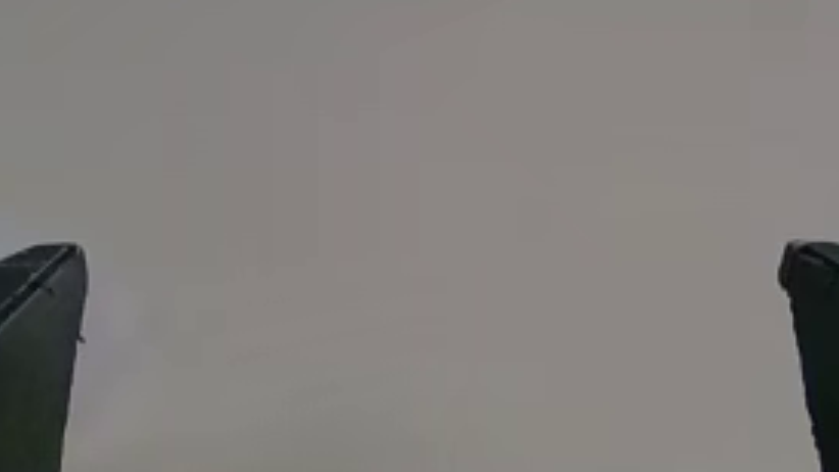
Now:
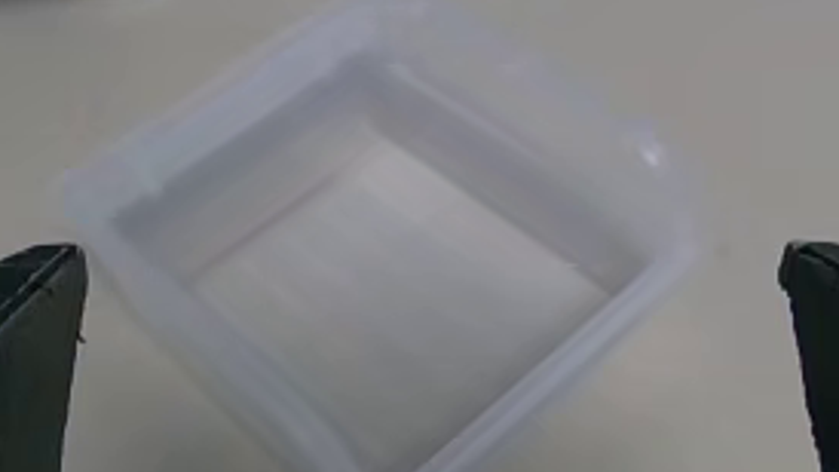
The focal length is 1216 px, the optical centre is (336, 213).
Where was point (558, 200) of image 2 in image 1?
hidden
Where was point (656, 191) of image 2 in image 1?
[96, 290]
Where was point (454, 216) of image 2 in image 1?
out of view
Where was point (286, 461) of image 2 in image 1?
out of view
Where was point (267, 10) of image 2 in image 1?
out of view
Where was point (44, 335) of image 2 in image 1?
on the gripper
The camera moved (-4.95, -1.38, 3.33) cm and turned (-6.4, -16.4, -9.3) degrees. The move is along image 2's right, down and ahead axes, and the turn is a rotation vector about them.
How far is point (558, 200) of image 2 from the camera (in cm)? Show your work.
In image 1: hidden, so can't triangulate
Depth by eye ≈ 30.4 cm
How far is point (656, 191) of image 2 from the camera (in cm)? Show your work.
In image 1: (96, 290)
Lens distortion: small
Corrected for the turn = (96, 290) rotated by (6.4, 16.4, 9.3) degrees = (448, 142)
Parallax in x = 448 - 656 = -208 px
Pixels from centre = 448 - 336 = 112 px
Depth = (focal length × move right - pixels from centre × move ahead) / parallax = (1216 × (-4.95) - 112 × 3.33) / (-208) = (-6019.2 - 372.96) / (-208) = -6392.16 / (-208) = 30.7 cm
